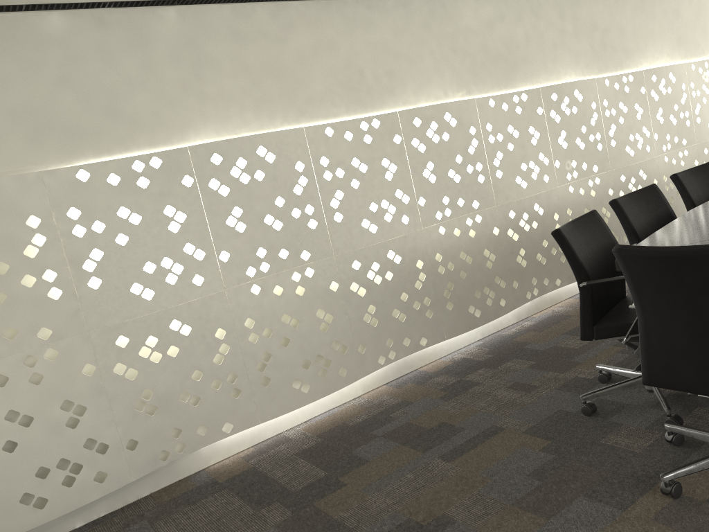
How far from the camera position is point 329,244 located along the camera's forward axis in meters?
3.07

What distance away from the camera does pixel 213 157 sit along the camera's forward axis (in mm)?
2805

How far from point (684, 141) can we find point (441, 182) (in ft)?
8.89

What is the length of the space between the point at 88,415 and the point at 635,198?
2.62m

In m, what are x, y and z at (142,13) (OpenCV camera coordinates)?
(-0.91, -1.08, 2.63)

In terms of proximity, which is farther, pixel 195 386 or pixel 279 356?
pixel 279 356

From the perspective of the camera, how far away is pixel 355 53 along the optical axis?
324cm

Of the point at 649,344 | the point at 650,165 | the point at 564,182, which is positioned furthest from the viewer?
the point at 650,165

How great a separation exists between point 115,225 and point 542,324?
2.49m

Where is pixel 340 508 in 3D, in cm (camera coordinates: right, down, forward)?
(-5, 85, 217)

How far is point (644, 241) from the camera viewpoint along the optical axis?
2233mm

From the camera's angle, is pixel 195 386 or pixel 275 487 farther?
pixel 195 386

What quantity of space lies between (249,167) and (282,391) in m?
1.06

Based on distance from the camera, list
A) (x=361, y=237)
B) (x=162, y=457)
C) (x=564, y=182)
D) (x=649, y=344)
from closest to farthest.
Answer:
1. (x=649, y=344)
2. (x=162, y=457)
3. (x=361, y=237)
4. (x=564, y=182)

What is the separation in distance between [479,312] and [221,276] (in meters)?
1.67

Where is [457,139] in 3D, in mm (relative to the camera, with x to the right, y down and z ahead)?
(592, -728, 3538)

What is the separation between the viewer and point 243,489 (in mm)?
2483

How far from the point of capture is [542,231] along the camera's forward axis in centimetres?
394

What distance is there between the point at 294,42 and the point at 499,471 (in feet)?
7.16

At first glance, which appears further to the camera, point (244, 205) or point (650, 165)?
point (650, 165)

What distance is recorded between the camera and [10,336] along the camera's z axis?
236 cm

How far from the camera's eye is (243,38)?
2889 mm

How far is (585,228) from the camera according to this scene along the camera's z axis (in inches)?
98.8
